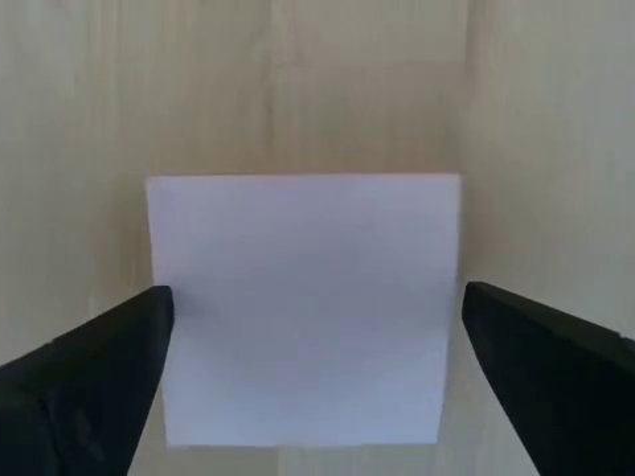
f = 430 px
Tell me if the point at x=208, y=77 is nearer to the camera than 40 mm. nope
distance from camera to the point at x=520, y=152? around 11 cm
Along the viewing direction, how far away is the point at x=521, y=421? around 9 cm
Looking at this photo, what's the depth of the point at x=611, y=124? around 11 cm
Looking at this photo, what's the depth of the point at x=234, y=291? around 11 cm
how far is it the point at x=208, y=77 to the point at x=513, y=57 around 7 cm
